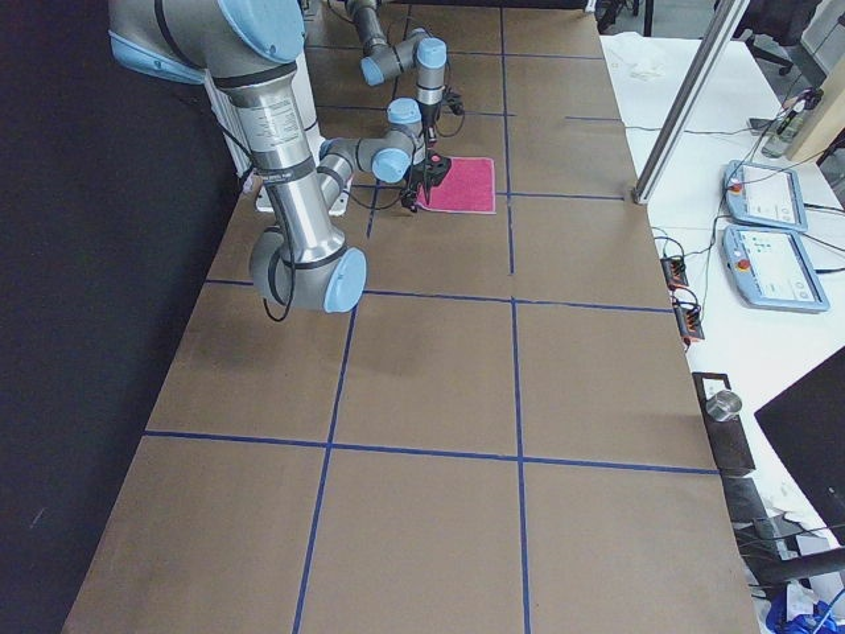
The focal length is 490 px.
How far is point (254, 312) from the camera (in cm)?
122.0
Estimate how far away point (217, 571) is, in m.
0.889
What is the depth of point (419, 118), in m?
1.134
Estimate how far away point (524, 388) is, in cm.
109.7
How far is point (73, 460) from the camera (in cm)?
96.5
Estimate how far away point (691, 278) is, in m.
1.406
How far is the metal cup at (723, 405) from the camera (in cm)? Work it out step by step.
Endpoints: (705, 405), (741, 405)
True size ≈ 7.6 cm
Size in the image = 741 − 705 = 36 px
Depth = focal length × true size / size in the image = 490 × 7.6 / 36 = 103.4 cm
